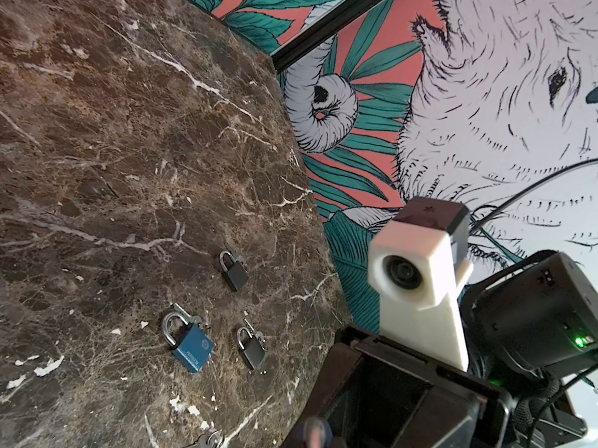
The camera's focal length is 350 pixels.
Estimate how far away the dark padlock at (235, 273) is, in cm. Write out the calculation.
Physical size ≈ 5.1 cm
Edge pixels: (226, 251), (241, 287)
Size in pixels = √((241 - 226)² + (287 - 251)²) = 39 px
Distance from the camera = focal length × physical size / size in pixels = 350 × 5.1 / 39 = 45.8 cm
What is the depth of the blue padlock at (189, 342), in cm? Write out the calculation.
Physical size ≈ 6.5 cm
Edge pixels: (173, 310), (202, 367)
Size in pixels = √((202 - 173)² + (367 - 310)²) = 64 px
Distance from the camera = focal length × physical size / size in pixels = 350 × 6.5 / 64 = 35.5 cm
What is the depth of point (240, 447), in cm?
40.5
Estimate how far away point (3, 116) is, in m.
0.29
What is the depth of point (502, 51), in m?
0.64
